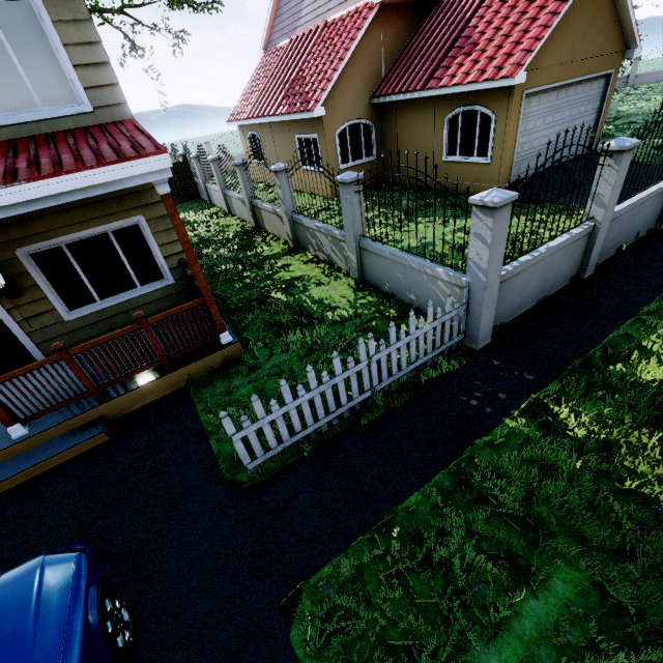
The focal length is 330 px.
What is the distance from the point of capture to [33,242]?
545cm

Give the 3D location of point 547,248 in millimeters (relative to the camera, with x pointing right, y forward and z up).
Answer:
(3739, 5738, 1444)

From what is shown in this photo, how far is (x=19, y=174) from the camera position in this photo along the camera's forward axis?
3832 mm

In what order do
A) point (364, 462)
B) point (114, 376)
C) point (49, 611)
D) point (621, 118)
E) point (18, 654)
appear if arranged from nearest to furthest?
point (18, 654) → point (49, 611) → point (364, 462) → point (114, 376) → point (621, 118)

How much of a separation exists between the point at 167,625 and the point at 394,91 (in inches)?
615

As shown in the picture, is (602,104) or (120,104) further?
(602,104)

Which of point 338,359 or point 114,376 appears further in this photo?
point 114,376

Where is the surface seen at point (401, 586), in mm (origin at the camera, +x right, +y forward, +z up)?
(664, 3148, -2425)

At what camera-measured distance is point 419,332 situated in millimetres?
4898

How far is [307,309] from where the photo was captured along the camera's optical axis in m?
7.31

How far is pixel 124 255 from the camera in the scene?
6262 millimetres

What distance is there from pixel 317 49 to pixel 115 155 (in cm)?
1402

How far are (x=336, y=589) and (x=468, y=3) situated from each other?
55.6 feet

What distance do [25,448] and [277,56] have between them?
20.5 meters

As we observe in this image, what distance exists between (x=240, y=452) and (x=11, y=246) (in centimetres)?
511

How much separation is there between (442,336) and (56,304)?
22.7 feet

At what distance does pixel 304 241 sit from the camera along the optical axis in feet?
32.4

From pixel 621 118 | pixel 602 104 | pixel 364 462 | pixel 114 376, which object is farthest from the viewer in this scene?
pixel 621 118

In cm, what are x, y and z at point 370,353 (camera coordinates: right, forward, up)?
(53, 453, -30)

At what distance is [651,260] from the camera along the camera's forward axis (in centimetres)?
701

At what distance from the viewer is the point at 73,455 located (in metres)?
4.88

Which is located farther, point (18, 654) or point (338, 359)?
point (338, 359)

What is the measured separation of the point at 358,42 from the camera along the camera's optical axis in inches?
489
